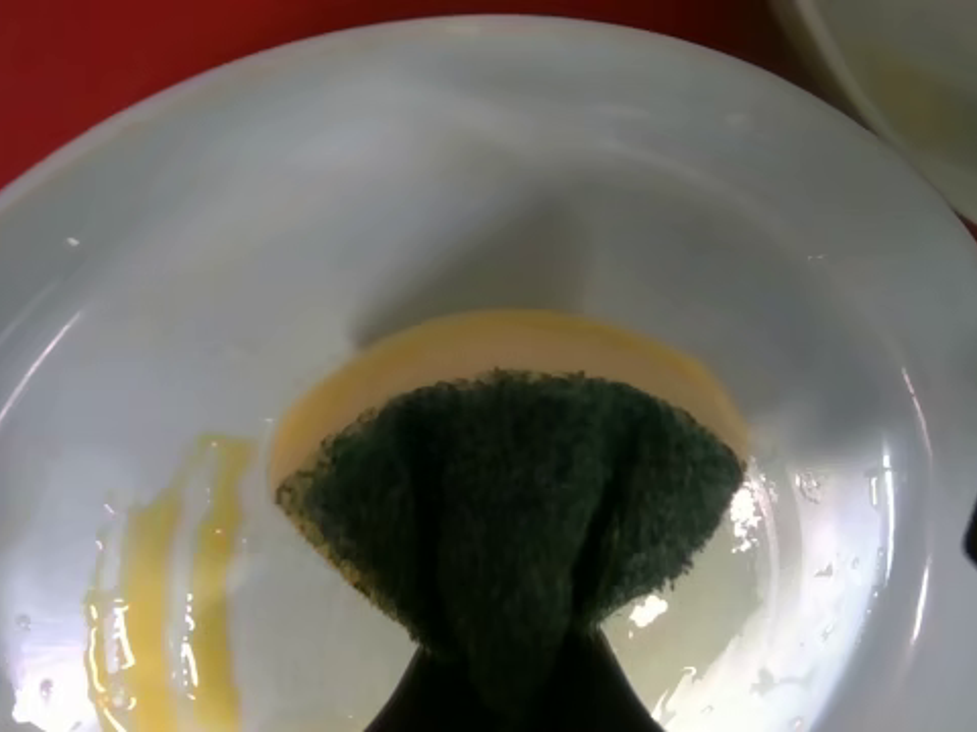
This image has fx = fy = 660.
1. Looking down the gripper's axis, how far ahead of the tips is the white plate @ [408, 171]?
28 mm
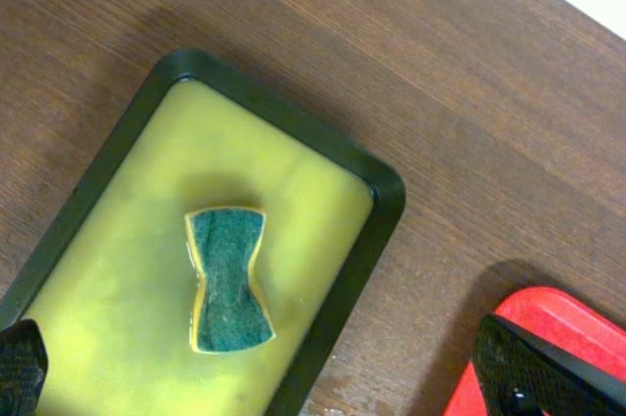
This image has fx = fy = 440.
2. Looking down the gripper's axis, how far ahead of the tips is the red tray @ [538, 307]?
194 mm
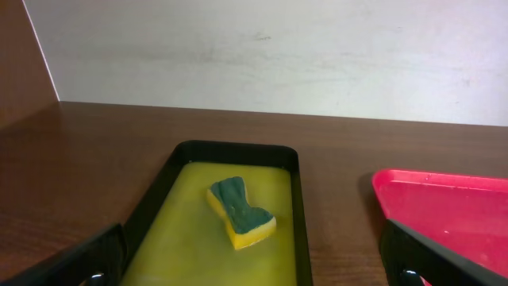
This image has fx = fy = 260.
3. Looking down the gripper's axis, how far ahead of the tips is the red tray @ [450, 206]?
213 mm
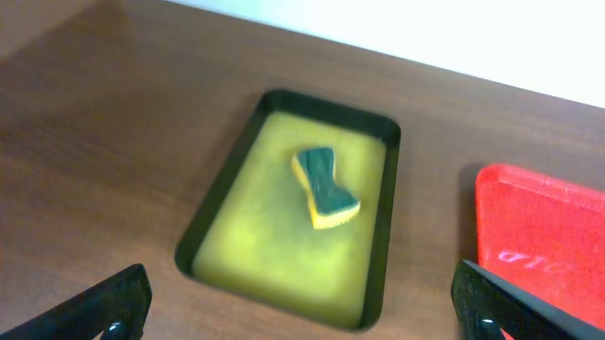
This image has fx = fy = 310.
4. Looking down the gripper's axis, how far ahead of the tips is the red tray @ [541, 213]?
254 mm
